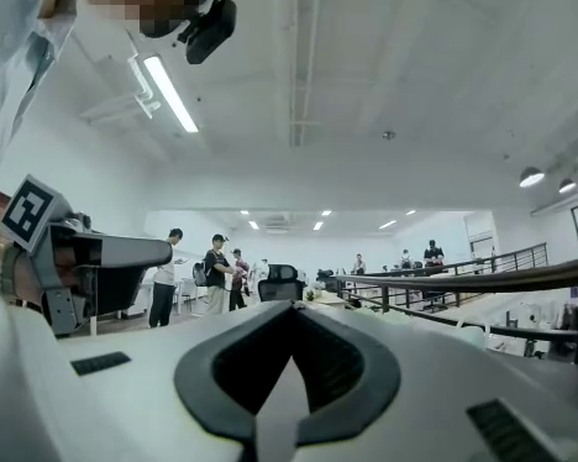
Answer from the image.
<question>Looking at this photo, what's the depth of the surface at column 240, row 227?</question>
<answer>570 cm.</answer>
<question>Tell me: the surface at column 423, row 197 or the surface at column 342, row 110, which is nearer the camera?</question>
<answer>The surface at column 342, row 110.</answer>
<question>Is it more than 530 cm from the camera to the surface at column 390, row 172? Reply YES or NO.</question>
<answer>NO.</answer>
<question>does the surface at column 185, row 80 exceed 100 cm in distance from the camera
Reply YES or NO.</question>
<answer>YES.</answer>
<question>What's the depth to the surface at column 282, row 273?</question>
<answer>178 cm.</answer>
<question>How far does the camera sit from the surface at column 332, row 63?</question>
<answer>185 cm.</answer>
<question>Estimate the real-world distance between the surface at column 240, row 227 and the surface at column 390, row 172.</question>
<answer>441 cm.</answer>
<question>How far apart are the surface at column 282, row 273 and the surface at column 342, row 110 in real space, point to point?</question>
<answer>273 cm.</answer>
